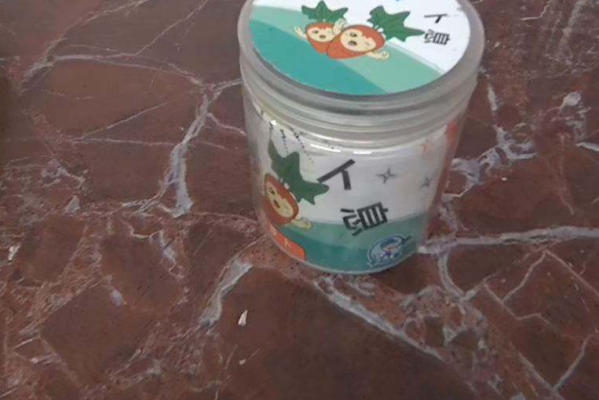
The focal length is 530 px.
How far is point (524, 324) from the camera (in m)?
0.202
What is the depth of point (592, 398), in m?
0.184
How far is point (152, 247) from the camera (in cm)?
22.3
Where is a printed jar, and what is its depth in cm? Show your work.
Position in the image: (359, 34)
Opposite edges: (246, 115), (462, 115)
Apparent span = 462 − 246 = 216 px
Actual span ≈ 7.2 cm
Distance = focal length × actual span ÷ apparent span = 530 × 7.2 ÷ 216 = 17.7 cm
